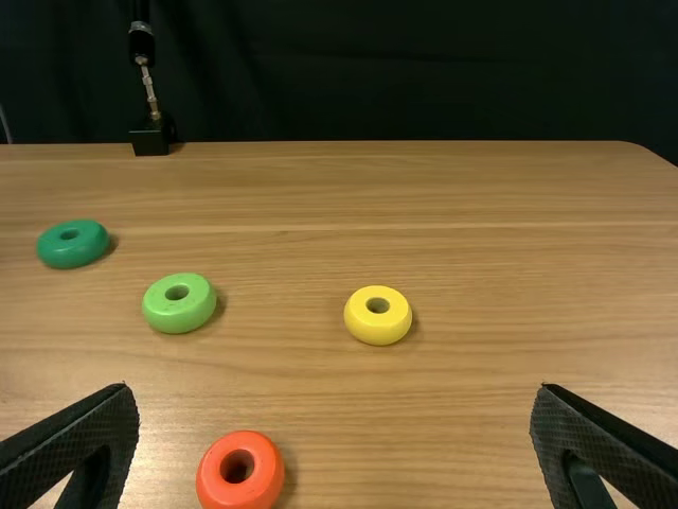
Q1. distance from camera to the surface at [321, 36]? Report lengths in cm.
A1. 62.4 centimeters

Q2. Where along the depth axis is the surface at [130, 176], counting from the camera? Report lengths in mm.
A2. 512 millimeters

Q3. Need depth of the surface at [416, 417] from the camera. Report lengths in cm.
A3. 24.8 centimeters

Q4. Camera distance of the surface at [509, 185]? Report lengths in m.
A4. 0.494 meters

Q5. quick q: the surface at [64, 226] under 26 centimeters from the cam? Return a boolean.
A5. false

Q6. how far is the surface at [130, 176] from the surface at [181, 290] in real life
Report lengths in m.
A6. 0.270 meters

